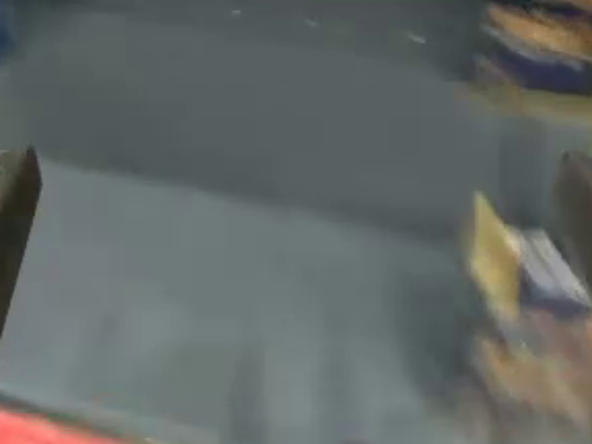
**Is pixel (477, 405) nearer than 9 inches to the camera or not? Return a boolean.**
false

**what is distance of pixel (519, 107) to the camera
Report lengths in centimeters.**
Roughly 41.5 centimeters from the viewpoint.

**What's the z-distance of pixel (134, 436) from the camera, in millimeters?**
Approximately 301 millimeters.

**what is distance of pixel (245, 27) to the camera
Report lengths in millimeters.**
That's 448 millimeters.

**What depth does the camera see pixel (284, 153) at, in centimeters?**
About 39.4 centimeters.

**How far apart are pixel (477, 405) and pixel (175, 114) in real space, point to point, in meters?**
About 0.238 meters apart.

